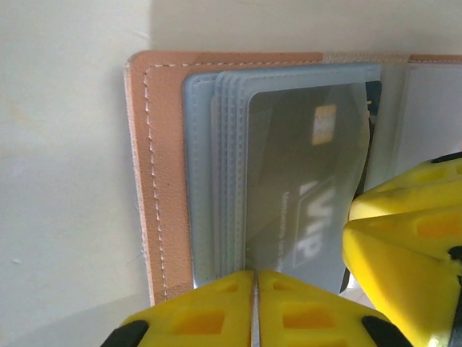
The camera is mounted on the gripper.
How far away does the card holder at column 156, row 75 sit from the point where this was shot? 2.7 in
Operator question: is the card holder at column 156, row 75 on the right of the gripper? Answer yes or no. no
Measure how far the card holder at column 156, row 75 sits above or below the gripper's centerline in the wrist view. up: 2.4 in
